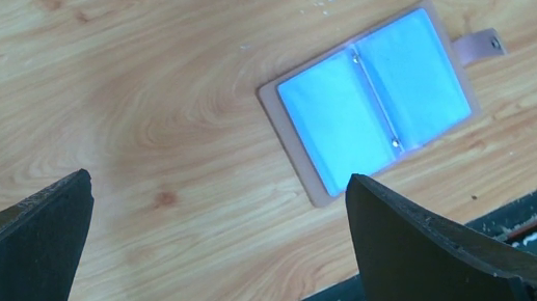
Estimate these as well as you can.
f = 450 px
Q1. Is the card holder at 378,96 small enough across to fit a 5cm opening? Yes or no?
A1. no

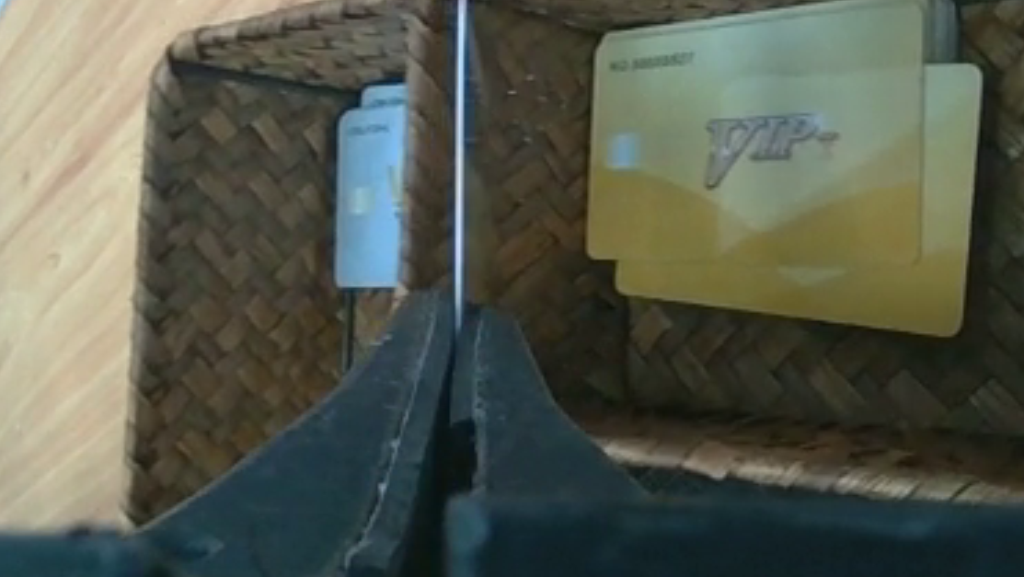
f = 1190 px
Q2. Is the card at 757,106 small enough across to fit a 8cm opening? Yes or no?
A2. yes

